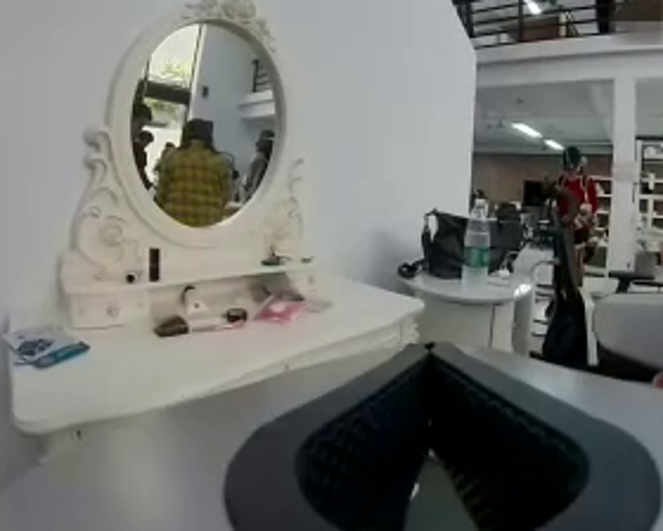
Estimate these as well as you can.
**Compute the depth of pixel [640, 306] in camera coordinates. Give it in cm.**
9.5 centimetres

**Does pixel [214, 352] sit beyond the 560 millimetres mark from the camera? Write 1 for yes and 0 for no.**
1

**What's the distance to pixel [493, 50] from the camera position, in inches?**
128.1 inches

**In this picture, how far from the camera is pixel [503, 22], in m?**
3.339 metres

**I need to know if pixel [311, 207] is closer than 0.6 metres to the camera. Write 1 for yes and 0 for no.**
0

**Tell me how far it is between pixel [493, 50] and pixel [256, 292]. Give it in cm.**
386.2 centimetres

